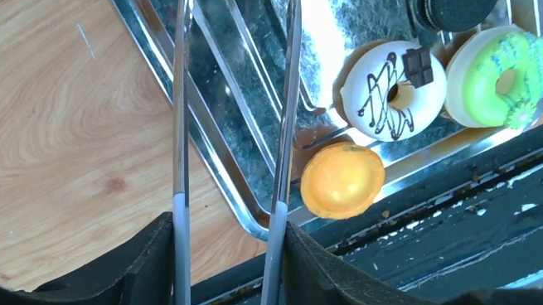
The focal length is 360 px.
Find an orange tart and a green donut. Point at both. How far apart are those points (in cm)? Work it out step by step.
Orange tart: pixel (342, 179), depth ~ 25.8 cm
Green donut: pixel (507, 76), depth ~ 24.5 cm
Difference in the image plane ~ 13.2 cm
Depth difference = 25.8 - 24.5 = 1.3 cm
Straight-line distance = sqrt(difference in the image plane**2 + depth difference**2) = sqrt(13.2**2 + 1.3**2) = 13.3 cm
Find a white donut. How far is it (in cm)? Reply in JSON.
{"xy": [393, 101], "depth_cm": 25.4}
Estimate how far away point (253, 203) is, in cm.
29.0
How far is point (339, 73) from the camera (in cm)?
25.5
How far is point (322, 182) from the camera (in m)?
0.259
